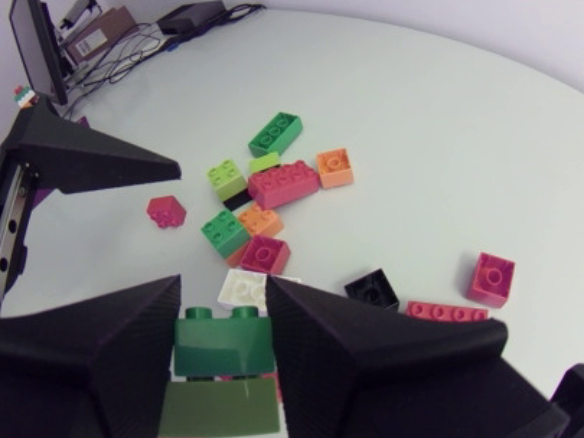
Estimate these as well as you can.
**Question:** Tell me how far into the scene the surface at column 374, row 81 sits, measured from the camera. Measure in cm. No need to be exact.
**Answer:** The depth is 41 centimeters.

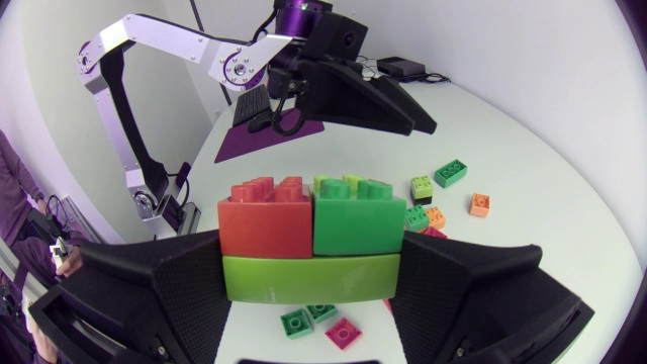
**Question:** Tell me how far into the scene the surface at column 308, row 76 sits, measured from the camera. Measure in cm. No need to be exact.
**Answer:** The depth is 16 centimeters.

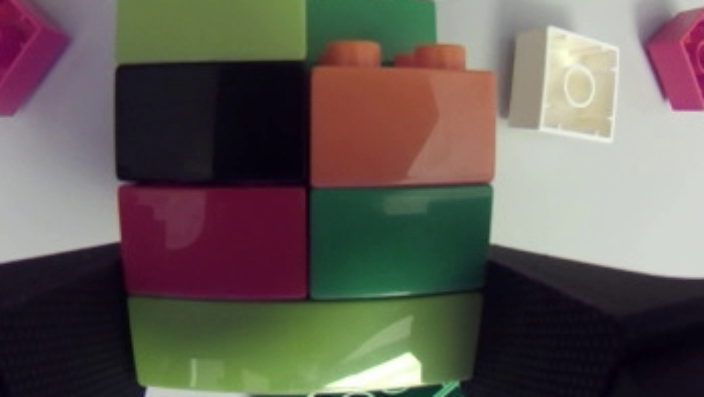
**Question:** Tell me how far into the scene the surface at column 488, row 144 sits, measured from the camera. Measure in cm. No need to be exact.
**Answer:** The depth is 8 centimeters.

